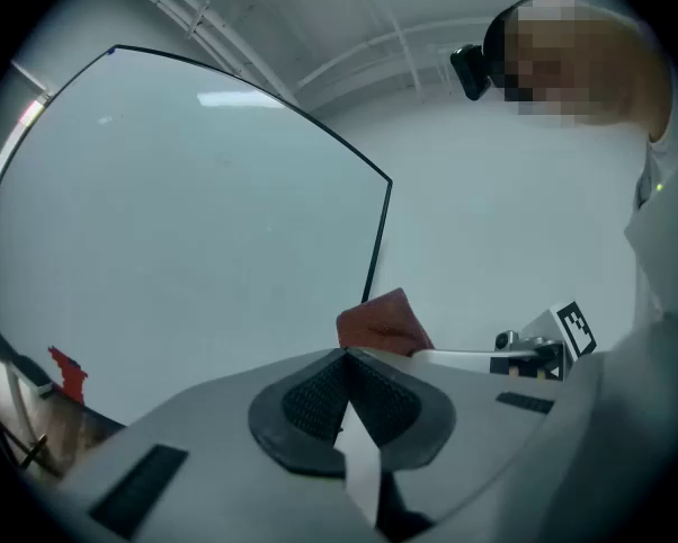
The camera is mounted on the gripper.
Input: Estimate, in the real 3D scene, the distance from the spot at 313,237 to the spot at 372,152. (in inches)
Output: 37.4
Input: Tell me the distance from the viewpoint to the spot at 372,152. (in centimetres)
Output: 97.2
